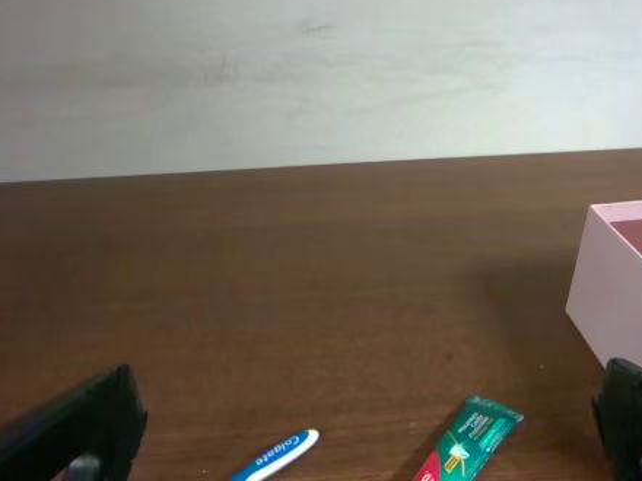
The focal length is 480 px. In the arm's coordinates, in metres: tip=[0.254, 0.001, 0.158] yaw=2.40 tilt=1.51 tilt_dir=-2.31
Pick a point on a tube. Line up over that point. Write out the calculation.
Tube: pixel (469, 442)
Where the gripper would land: below the image
Gap right in the image ≈ 0.048 m
Gap up in the image ≈ 0.097 m
Image right, in the arm's axes = (cos(yaw), sin(yaw)) = (cos(2.40), sin(2.40)) = (-0.737, 0.675)
Image up, in the arm's axes = (-sin(yaw), cos(yaw)) = (-0.675, -0.737)
Move = gap right · image right + gap up · image up = 0.048 · (-0.737, 0.675) + 0.097 · (-0.675, -0.737) = (-0.101, -0.039) m
New position = tip + move = (0.254, 0.001) + (-0.101, -0.039) = (0.153, -0.038) m
Length of the move = √((-0.101)² + (-0.039)²) = 0.108 m
Lined up already (within 0.02 m)? 0.108 ≥ 0.02, so no
